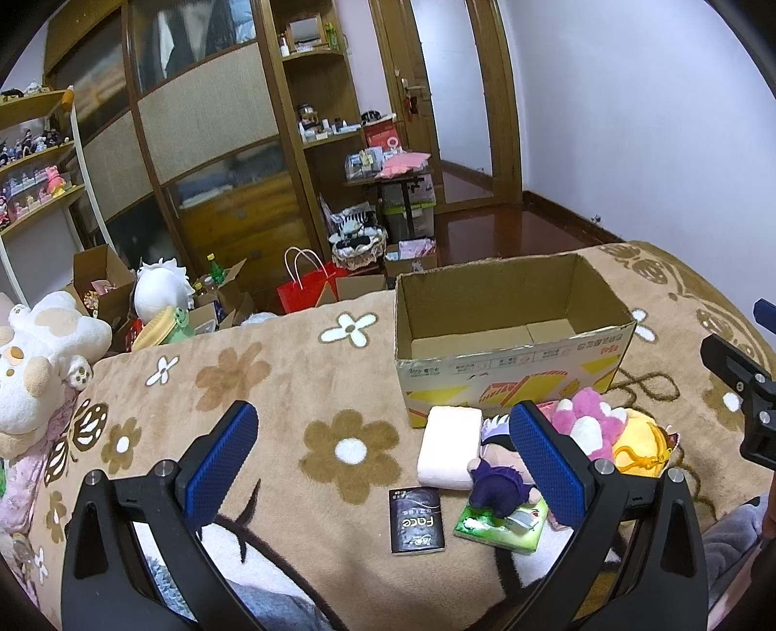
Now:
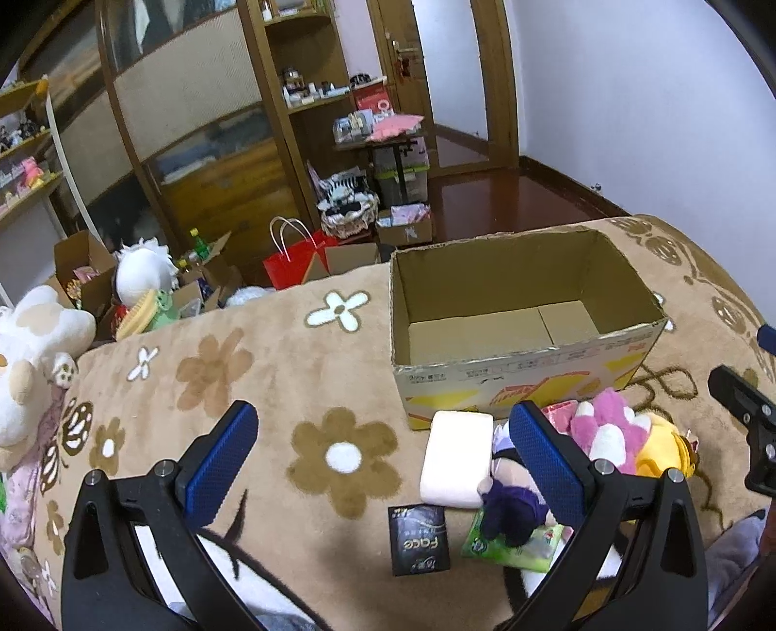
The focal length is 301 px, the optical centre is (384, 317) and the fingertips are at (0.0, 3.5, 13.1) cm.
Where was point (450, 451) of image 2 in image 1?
[443, 439]
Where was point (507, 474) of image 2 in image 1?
[493, 456]
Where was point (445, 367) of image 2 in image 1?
[438, 361]
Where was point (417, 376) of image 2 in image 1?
[415, 370]
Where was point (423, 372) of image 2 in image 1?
[420, 365]
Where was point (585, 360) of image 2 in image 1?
[560, 359]
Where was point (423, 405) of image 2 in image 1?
[420, 400]
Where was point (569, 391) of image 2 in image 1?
[551, 391]
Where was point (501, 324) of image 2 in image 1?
[493, 339]
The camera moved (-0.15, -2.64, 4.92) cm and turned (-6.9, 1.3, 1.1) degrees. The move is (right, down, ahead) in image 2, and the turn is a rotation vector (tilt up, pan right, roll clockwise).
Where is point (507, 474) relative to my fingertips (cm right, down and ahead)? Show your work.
Match in image 1: (493, 456)
Lens distortion: too large to triangulate
Depth by eye ≈ 18.3 cm
Right of the camera ≈ 8.9 cm
Down from the camera ≈ 11.4 cm
From the fingertips = (right, down, depth) - fingertips = (8.9, 11.4, 18.3) - (0.0, 3.5, 13.1) = (8.9, 7.9, 5.2) cm
Would closing now pinch that exact spot? no
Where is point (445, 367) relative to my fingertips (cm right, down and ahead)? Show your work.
Match in image 1: (438, 361)
Lens distortion: small
With the camera's turn undone = (438, 361) rotated by (6.9, -1.3, -1.1) degrees = (431, 323)
Shift in y = 323 - 367 = -44 px
Pixels from centre = 323 - 317 = 6 px
Depth = (focal length · move down - pixels from centre · move ahead) / shift = (301 · (-2.64) - 6 · 4.92) / (-44) = (-794.64 - 29.52) / (-44) = -824.16 / (-44) = 18.7 cm
Right of the camera = (x - centre x) · depth / focal length = (445 - 384) · 18.7 / 301 = 3.8 cm
Down from the camera = (y - centre y) · depth / focal length = (367 - 317) · 18.7 / 301 = 3.1 cm
From the fingertips = (right, down, depth) - fingertips = (3.8, 3.1, 18.7) - (0.0, 3.5, 13.1) = (3.8, -0.4, 5.6) cm
Would closing now pinch that exact spot? no
